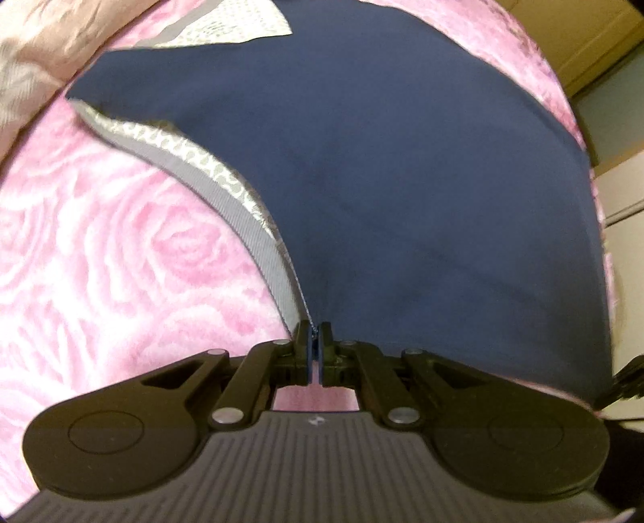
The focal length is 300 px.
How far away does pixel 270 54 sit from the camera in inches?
7.77

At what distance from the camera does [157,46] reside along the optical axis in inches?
6.96

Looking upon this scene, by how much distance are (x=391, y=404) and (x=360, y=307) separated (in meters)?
0.10

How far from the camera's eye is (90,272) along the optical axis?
14.5cm

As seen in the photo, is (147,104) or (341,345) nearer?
(341,345)

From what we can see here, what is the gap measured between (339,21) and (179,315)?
0.30 meters

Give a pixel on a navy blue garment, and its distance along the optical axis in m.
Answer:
(402, 181), 0.192 m

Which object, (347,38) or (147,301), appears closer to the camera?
(147,301)

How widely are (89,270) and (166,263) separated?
55mm

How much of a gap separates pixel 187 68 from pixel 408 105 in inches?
6.89

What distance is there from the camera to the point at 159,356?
0.14 meters

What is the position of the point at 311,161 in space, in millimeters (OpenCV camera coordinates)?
(-5, -62, 182)

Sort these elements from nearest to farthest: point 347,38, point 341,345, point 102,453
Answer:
point 102,453 < point 341,345 < point 347,38

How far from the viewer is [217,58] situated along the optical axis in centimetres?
18.5

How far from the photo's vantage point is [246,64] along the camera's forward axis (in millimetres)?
189

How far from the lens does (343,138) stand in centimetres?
19.0

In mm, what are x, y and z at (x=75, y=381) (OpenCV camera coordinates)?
(-155, 77, 132)

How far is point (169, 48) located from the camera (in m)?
0.18

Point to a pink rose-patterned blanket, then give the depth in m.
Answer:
(100, 262), 0.148 m
